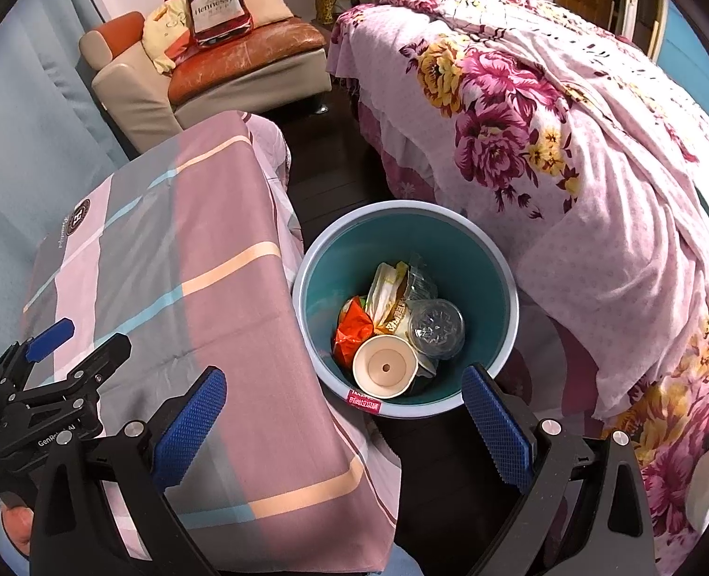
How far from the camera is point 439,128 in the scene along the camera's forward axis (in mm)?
357

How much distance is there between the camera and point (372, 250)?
389 mm

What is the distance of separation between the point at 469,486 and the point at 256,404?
0.666m

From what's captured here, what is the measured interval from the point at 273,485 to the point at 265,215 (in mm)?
249

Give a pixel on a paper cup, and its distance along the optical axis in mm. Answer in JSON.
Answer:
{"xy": [386, 365], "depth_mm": 336}

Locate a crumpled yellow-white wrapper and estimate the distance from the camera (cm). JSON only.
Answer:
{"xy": [386, 289], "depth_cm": 41.1}

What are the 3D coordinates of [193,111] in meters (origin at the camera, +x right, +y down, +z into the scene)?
(-0.617, -0.688, 0.838)

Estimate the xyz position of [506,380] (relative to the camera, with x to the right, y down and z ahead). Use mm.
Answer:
(269, 162, 440)

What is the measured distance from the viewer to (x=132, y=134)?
77.6cm

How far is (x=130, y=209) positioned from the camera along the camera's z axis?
31.4 cm

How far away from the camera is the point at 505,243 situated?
324 millimetres

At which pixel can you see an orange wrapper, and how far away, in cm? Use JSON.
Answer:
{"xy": [356, 325], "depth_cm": 37.5}

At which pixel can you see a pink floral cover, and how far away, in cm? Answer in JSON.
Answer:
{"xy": [559, 140], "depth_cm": 20.4}

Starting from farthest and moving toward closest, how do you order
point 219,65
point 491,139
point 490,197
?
1. point 219,65
2. point 490,197
3. point 491,139

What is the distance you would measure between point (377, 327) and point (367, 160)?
0.835 meters

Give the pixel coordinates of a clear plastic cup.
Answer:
(437, 325)

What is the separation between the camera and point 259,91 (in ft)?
2.895

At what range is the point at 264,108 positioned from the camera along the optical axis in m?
0.963

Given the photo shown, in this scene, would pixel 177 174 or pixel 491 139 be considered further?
pixel 177 174

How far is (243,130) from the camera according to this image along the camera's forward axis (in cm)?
36.2

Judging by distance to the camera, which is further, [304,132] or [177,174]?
[304,132]

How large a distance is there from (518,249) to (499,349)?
12.8 cm
